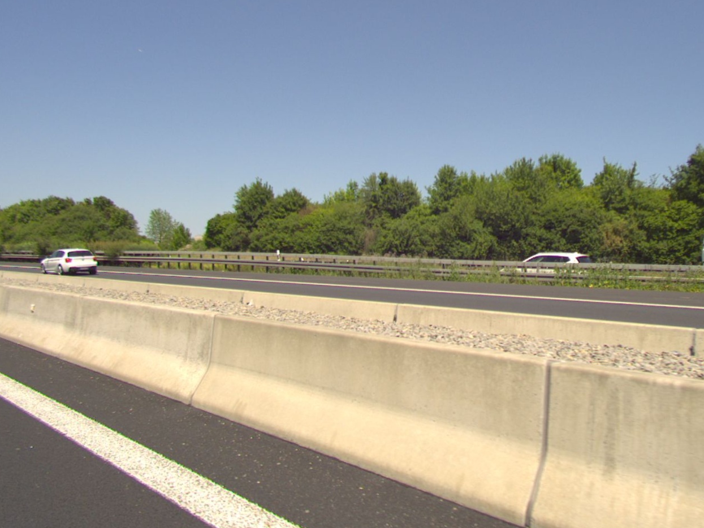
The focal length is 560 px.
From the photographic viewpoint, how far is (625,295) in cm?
1528

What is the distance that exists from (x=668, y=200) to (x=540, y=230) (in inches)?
447

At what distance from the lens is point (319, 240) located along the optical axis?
218 ft

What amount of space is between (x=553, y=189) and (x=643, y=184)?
8975mm

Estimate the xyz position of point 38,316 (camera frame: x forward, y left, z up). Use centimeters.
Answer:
(907, 471, -75)

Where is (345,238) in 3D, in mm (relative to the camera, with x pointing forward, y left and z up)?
(64770, 592, 2875)

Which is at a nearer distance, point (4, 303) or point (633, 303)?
point (4, 303)

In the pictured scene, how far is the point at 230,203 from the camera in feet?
257

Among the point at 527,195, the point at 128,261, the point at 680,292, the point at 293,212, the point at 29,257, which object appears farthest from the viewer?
the point at 293,212

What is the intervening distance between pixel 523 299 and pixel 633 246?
36.0 metres

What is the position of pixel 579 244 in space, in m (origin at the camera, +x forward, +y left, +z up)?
(48.47, -20.25, 1.66)

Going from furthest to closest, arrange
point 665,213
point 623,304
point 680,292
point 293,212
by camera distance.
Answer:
point 293,212 > point 665,213 > point 680,292 > point 623,304

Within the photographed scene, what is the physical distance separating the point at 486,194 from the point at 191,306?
49.2 meters

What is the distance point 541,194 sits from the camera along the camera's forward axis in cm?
5313

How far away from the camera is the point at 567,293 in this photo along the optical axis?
16526 mm

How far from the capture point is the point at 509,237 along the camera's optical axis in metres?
53.0

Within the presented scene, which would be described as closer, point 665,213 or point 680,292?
point 680,292

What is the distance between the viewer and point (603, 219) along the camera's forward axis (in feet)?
158

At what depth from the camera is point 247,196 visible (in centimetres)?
7673

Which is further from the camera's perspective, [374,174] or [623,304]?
[374,174]

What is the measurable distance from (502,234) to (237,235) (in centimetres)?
3755

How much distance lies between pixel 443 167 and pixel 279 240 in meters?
22.8

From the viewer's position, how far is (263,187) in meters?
77.3
